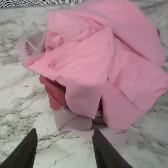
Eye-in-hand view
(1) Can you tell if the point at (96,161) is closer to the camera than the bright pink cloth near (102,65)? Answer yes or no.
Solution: yes
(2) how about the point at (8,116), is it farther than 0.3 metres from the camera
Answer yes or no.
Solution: no
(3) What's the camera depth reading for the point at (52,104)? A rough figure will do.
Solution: approximately 0.17 metres
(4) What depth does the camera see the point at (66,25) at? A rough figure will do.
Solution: approximately 0.16 metres
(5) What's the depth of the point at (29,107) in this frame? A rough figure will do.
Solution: approximately 0.20 metres
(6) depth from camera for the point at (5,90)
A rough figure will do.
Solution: approximately 0.20 metres
